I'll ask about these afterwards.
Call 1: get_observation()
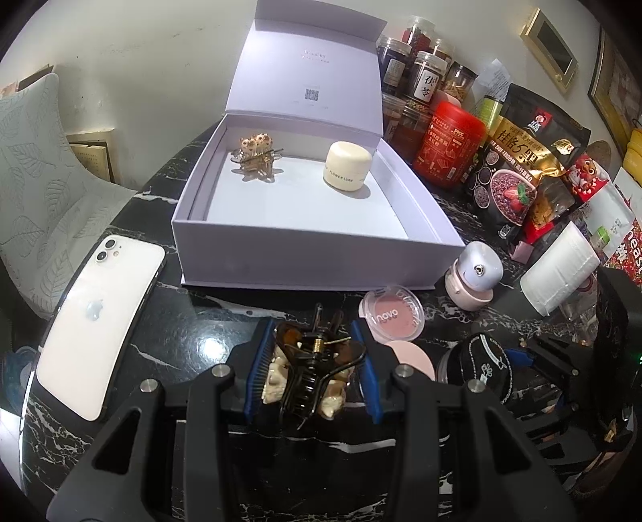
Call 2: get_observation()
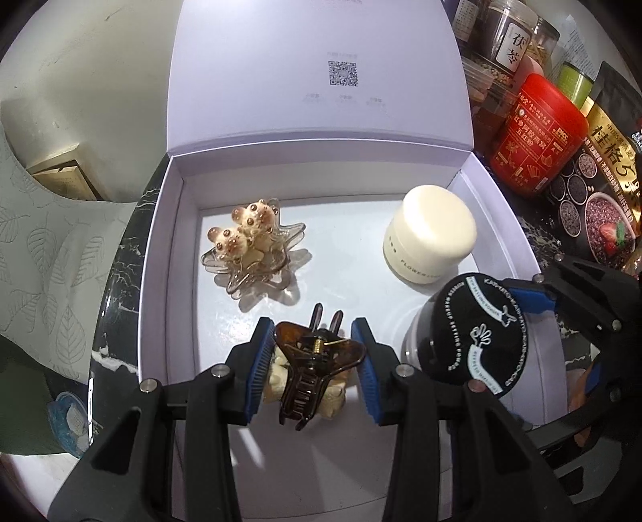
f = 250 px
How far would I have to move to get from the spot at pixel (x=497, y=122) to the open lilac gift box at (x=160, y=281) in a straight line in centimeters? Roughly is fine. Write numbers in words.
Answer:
Thirty-five centimetres
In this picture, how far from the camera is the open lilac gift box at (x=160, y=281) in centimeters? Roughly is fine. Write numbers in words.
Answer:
Ten centimetres
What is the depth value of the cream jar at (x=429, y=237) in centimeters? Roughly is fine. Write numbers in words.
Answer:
Twelve centimetres
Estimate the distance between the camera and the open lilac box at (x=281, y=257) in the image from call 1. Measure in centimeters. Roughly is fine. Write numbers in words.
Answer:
Sixteen centimetres
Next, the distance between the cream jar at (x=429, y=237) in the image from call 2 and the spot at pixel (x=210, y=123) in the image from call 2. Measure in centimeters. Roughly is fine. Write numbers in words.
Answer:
Fourteen centimetres
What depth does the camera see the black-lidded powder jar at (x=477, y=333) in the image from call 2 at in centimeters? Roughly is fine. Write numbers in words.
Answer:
Nine centimetres
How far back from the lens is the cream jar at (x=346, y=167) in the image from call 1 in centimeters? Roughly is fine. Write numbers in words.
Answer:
Twenty-seven centimetres
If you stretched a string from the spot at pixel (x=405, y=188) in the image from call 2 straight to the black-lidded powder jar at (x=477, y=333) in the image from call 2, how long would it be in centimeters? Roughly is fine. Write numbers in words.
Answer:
Thirteen centimetres
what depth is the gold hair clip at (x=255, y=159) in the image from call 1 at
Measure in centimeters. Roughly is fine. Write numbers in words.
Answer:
Twenty-six centimetres
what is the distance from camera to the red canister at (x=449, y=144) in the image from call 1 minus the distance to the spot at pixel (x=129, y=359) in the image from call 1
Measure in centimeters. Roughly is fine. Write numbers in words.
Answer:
Twenty-three centimetres
